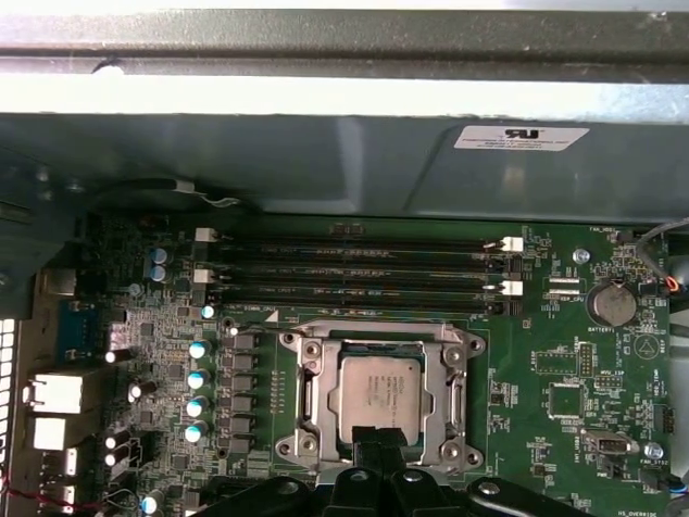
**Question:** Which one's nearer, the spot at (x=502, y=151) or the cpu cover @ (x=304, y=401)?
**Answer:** the spot at (x=502, y=151)

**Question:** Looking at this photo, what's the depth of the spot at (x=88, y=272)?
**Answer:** 21.1 centimeters

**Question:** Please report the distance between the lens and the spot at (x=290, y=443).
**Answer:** 21.3 centimeters

